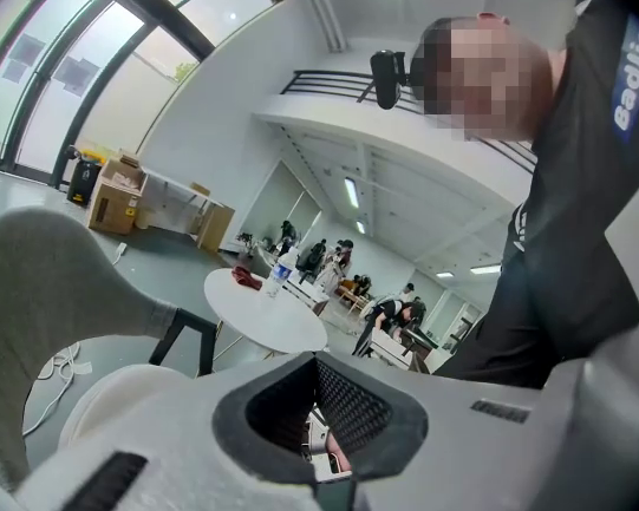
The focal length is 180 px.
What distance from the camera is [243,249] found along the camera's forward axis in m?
4.12

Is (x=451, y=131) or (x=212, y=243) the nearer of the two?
(x=451, y=131)

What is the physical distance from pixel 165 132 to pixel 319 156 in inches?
109.32

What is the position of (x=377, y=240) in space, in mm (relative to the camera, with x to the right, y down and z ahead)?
(1641, -444, 4957)

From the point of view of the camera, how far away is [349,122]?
6.107 ft

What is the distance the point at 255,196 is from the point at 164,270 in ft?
8.64

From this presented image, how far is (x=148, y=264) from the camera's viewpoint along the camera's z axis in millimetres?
1235

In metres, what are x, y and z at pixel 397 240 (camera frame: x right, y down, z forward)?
(2.167, -0.441, 4.770)

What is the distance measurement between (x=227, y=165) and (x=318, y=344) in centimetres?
318.6

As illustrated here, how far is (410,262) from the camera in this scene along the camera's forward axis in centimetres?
463.6

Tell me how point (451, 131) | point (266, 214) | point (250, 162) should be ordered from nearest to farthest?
point (451, 131) < point (250, 162) < point (266, 214)

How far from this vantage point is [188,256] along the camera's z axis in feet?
6.36

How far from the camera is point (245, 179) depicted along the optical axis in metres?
3.13

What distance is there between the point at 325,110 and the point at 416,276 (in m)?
4.82

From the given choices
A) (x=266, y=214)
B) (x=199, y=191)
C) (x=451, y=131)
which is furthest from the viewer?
(x=266, y=214)

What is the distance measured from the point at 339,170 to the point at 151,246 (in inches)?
137.81

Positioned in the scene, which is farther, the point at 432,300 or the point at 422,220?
the point at 432,300

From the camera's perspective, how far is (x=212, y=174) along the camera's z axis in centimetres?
249.1

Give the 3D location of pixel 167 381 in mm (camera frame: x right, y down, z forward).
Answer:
(-359, 295, 280)

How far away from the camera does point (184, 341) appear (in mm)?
856

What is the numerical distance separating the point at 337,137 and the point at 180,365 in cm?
324.5

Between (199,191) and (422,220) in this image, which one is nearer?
(199,191)

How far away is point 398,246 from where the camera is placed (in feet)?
15.71
